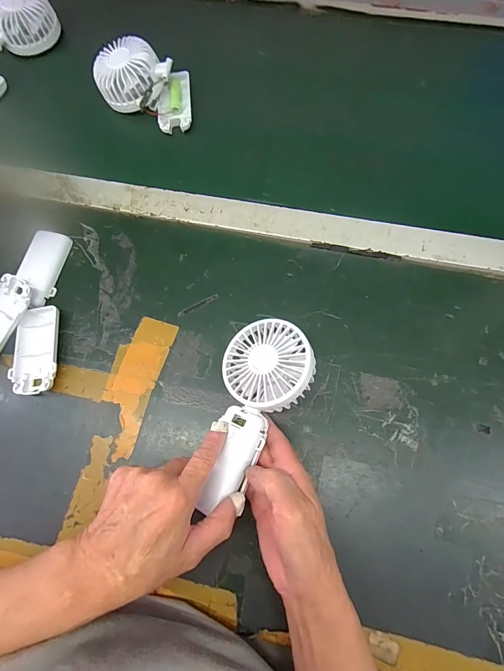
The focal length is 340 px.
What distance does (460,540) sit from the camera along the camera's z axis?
1.054 ft

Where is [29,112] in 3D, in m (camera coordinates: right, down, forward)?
(-0.359, -0.360, 0.550)

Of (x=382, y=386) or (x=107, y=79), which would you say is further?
(x=107, y=79)

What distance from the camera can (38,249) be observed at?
40.2 cm

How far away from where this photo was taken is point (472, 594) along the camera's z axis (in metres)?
0.31

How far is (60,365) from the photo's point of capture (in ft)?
1.23

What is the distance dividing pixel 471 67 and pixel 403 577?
0.70m

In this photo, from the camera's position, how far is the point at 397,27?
0.52m

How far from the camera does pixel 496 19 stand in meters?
0.49

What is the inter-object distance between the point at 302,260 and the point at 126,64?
1.099ft

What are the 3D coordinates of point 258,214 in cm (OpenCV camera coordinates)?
(0.8, -14.7, 41.6)

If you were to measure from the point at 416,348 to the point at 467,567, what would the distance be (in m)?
0.21

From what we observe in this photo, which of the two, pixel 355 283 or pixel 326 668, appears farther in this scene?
pixel 355 283

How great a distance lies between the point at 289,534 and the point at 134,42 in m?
0.58

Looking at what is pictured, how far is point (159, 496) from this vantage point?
0.24m

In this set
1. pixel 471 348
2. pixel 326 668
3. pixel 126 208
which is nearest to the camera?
pixel 326 668

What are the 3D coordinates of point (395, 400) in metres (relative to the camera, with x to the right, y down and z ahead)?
(0.151, 0.069, 0.361)

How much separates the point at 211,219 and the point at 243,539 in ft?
1.16

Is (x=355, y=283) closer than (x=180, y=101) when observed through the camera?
Yes

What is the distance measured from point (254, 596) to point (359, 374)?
23.4cm

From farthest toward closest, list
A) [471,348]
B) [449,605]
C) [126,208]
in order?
[126,208]
[471,348]
[449,605]

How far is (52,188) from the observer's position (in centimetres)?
42.8

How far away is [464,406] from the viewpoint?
35.8cm
